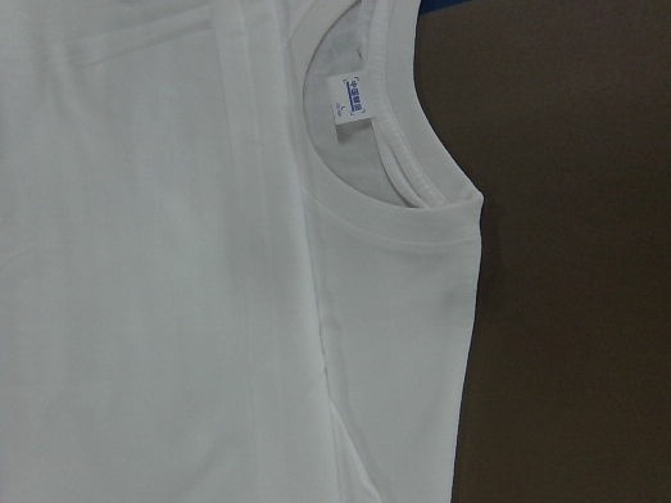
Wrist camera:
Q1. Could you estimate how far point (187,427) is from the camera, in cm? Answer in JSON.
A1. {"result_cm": 39.0}

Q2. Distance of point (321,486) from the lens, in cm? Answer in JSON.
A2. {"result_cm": 35.5}

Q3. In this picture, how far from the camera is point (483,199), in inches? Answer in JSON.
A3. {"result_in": 13.2}

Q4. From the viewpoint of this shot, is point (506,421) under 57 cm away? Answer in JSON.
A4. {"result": true}

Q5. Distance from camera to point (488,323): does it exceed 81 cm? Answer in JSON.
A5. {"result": false}

